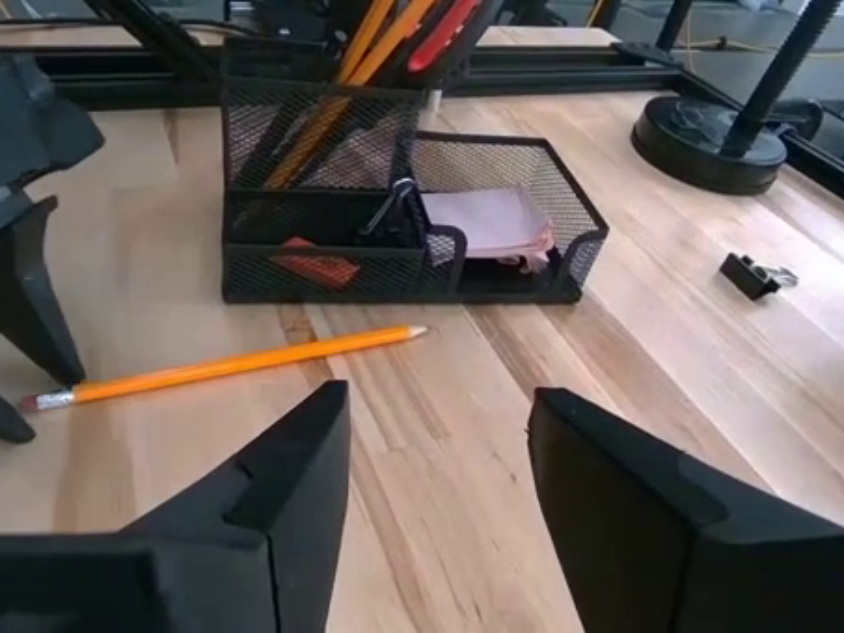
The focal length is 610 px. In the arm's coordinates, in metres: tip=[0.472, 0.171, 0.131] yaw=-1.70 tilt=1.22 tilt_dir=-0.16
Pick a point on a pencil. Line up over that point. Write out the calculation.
Pencil: at (90, 391)
Going straight down, the gripper lands: below the picture
Gap right in the picture: about -0.129 m
Gap up in the picture: about 0.098 m
Picture right, in the arm's axes = (cos(yaw), sin(yaw)) = (cos(-1.70), sin(-1.70)) = (-0.129, -0.992)
Picture up, in the arm's axes = (-sin(yaw), cos(yaw)) = (0.992, -0.129)
Move = gap right * picture right + gap up * picture up = -0.129 * (-0.129, -0.992) + 0.098 * (0.992, -0.129) = (0.114, 0.115) m
Goal = tip + move = (0.472, 0.171) + (0.114, 0.115) = (0.586, 0.286) m
Distance to move = sqrt(0.114^2 + 0.115^2) = 0.162 m
Lined up before moving (within 0.02 m)? 0.162 >= 0.02, so no
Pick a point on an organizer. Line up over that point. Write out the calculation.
Organizer: at (310, 252)
Going straight down, the gripper lands: below the picture
Gap right in the picture: about -0.043 m
Gap up in the picture: about 0.173 m
Picture right, in the arm's axes = (cos(yaw), sin(yaw)) = (cos(-1.70), sin(-1.70)) = (-0.129, -0.992)
Picture up, in the arm's axes = (-sin(yaw), cos(yaw)) = (0.992, -0.129)
Move = gap right * picture right + gap up * picture up = -0.043 * (-0.129, -0.992) + 0.173 * (0.992, -0.129) = (0.177, 0.020) m
Goal = tip + move = (0.472, 0.171) + (0.177, 0.020) = (0.649, 0.191) m
Distance to move = sqrt(0.177^2 + 0.020^2) = 0.178 m
Lined up before moving (within 0.02 m)? 0.178 >= 0.02, so no
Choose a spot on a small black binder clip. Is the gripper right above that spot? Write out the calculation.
Small black binder clip: at (757, 280)
Going straight down, the gripper lands: below the picture
Gap right in the picture: about 0.241 m
Gap up in the picture: about 0.234 m
Picture right, in the arm's axes = (cos(yaw), sin(yaw)) = (cos(-1.70), sin(-1.70)) = (-0.129, -0.992)
Picture up, in the arm's axes = (-sin(yaw), cos(yaw)) = (0.992, -0.129)
Move = gap right * picture right + gap up * picture up = 0.241 * (-0.129, -0.992) + 0.234 * (0.992, -0.129) = (0.201, -0.269) m
Goal = tip + move = (0.472, 0.171) + (0.201, -0.269) = (0.673, -0.098) m
Distance to move = sqrt(0.201^2 + (-0.269)^2) = 0.336 m
Lined up (within 0.02 m)? 0.336 >= 0.02, so no
